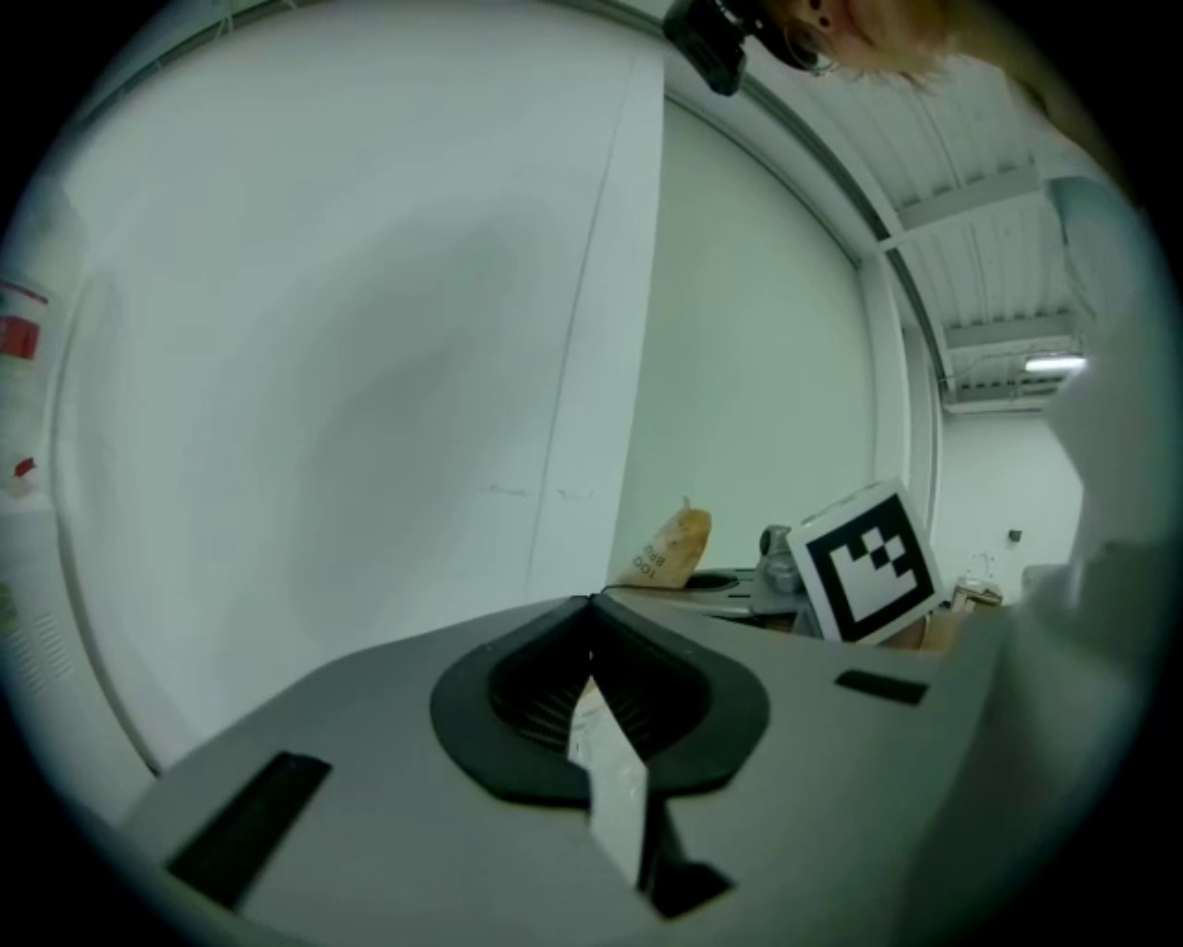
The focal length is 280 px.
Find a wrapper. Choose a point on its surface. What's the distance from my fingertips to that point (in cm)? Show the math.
Where the fingertips would meet: pixel (610, 598), depth ≈ 11.0 cm
Wrapper: pixel (668, 546), depth ≈ 15.6 cm
Ahead = object depth − fingertip depth = 15.6 − 11.0 = 4.6 cm
Right of the fingertips ≈ 3.7 cm
Down from the fingertips ≈ -0.9 cm
Straight-line distance = √(ahead² + right² + down²) = √(4.6² + 3.7² + (-0.9)²) = 6.0 cm
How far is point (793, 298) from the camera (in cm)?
70.6
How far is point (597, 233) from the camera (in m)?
0.30
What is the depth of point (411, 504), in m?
0.24
